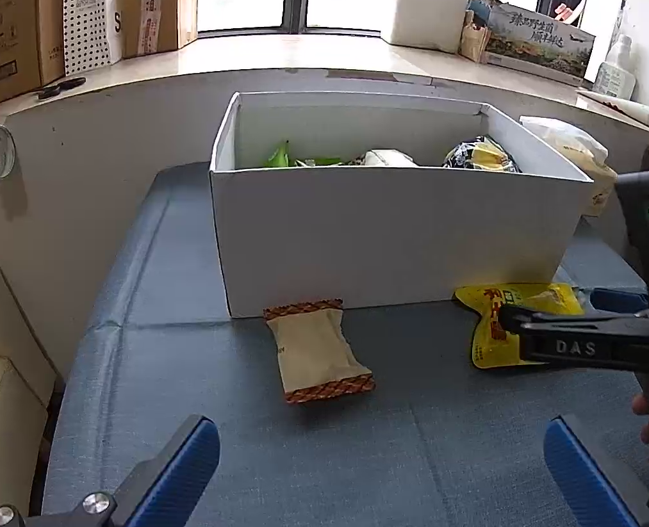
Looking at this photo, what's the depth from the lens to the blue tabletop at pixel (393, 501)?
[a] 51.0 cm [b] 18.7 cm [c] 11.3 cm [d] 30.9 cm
b
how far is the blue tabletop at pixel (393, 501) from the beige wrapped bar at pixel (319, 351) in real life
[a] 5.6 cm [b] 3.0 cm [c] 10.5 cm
c
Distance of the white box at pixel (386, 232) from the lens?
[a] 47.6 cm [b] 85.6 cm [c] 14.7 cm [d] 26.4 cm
d
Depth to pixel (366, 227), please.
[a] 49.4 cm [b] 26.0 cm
b
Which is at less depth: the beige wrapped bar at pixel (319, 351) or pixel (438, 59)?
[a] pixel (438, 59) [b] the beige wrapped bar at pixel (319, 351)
b
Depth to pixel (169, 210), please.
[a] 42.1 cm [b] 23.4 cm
a
